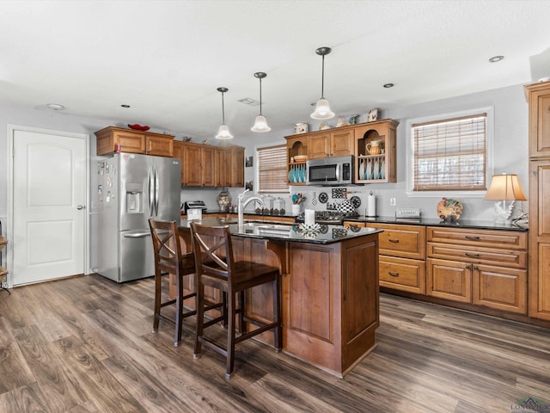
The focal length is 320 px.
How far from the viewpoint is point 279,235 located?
2346 millimetres

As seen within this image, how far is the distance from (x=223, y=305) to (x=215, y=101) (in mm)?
2635

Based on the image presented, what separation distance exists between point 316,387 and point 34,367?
202 cm

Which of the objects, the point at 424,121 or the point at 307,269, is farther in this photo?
the point at 424,121

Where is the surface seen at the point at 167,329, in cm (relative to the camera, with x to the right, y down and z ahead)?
(-100, 113, 291)

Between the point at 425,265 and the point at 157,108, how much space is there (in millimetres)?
4045

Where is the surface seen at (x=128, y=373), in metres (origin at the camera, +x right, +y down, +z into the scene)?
(-1.01, 1.16, 2.19)

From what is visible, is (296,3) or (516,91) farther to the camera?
(516,91)

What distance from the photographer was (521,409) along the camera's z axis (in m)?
1.81

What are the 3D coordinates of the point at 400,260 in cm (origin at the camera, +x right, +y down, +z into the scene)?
(150, 64, 377)

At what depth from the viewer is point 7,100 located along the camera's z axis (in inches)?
159

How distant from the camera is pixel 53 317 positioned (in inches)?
126

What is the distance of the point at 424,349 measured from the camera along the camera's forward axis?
2512mm

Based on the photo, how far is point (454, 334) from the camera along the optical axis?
2.80m

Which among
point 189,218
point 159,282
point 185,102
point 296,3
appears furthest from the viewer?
point 185,102

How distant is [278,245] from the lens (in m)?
2.38

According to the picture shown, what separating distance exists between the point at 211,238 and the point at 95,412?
1665 millimetres

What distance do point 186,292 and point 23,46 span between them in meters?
2.65

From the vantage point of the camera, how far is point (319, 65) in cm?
304

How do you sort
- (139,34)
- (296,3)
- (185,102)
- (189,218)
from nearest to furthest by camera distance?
1. (296,3)
2. (139,34)
3. (189,218)
4. (185,102)

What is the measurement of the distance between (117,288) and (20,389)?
2.26m

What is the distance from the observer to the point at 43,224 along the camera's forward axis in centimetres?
455
